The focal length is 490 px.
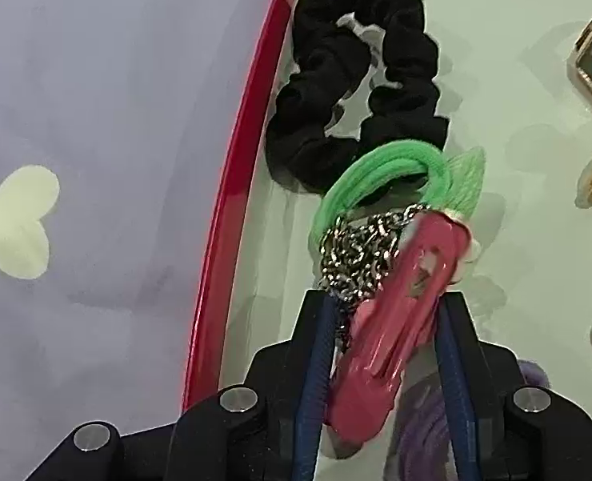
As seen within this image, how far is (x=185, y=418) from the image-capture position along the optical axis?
8.1 cm

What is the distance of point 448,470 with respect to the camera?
0.353ft

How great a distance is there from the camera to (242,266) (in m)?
0.139

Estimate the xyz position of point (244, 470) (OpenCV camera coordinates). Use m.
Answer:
(-0.010, 0.038, 0.075)

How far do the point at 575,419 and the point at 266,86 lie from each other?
12.9 cm

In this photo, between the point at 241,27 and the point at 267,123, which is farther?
the point at 241,27

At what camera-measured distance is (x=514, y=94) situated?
166 mm

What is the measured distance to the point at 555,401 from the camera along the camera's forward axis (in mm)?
74

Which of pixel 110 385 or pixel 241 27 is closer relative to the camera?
pixel 110 385

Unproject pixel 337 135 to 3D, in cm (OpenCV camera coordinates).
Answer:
(1.3, -3.5, 16.2)

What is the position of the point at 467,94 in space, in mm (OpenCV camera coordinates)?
(62, -54, 168)

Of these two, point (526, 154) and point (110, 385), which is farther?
point (526, 154)

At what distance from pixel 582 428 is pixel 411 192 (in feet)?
0.284

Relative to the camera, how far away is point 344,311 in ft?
0.408

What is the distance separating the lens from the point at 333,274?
0.135 metres

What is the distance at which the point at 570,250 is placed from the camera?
0.463ft

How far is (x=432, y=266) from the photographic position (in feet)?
0.386

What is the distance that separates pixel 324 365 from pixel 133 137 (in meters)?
0.108

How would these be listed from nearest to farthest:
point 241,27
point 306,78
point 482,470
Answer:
point 482,470 < point 306,78 < point 241,27

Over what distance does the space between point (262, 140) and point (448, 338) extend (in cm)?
8.6

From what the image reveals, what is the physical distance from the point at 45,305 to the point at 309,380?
9.8 cm

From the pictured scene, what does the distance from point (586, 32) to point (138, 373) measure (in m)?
0.199

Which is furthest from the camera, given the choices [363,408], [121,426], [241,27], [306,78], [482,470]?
[241,27]
